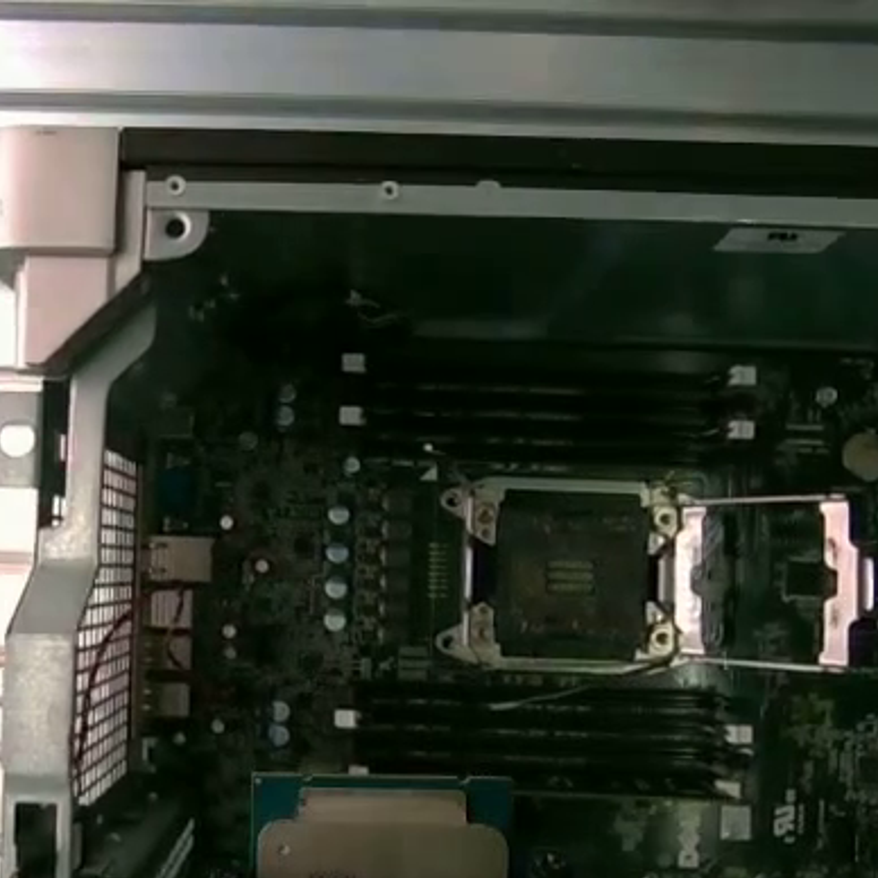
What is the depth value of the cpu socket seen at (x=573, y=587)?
13.9 inches.
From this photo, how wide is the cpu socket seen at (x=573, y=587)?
3.5 inches.
